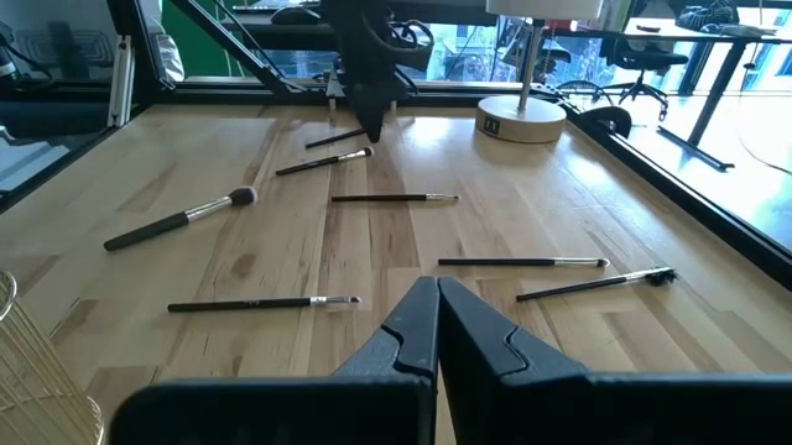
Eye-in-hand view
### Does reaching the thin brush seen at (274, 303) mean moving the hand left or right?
left

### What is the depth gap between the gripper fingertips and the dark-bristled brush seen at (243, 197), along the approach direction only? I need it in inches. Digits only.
12.1

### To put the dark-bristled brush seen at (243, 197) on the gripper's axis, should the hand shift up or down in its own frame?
down

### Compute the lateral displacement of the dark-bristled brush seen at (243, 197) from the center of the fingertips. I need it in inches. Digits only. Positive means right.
-7.0

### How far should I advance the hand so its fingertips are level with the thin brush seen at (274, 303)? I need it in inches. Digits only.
6.6

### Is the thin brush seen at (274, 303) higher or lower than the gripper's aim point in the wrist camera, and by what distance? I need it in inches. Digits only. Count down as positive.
+4.3

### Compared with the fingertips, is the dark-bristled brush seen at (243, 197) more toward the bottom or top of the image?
top

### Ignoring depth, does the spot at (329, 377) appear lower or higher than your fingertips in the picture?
lower

